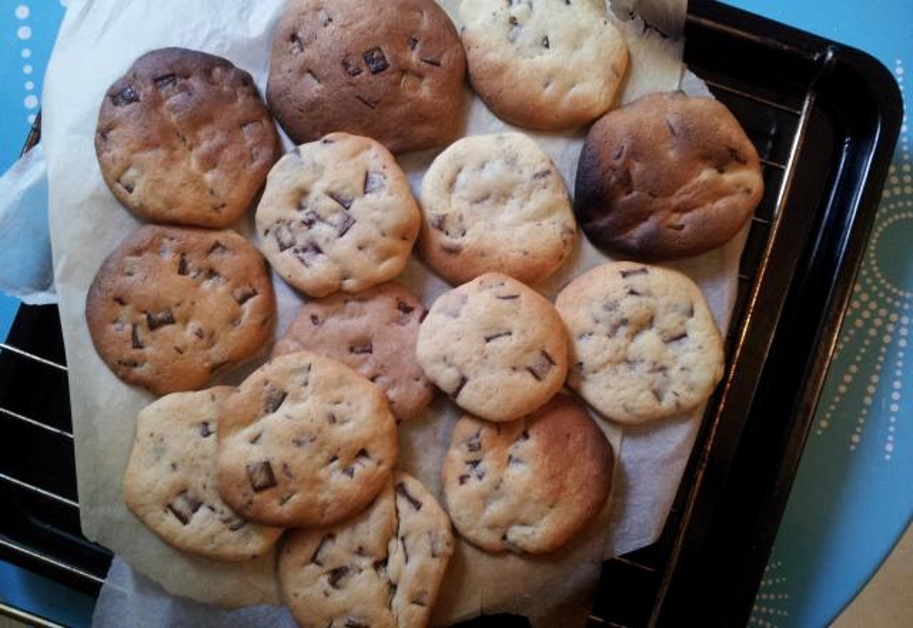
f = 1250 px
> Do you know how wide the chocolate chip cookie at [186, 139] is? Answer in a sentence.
In reality, the chocolate chip cookie at [186, 139] is 78 mm wide.
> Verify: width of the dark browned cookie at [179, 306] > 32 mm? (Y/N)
Y.
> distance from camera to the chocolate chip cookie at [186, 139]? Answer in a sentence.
The estimated depth of the chocolate chip cookie at [186, 139] from the camera is 543 mm.
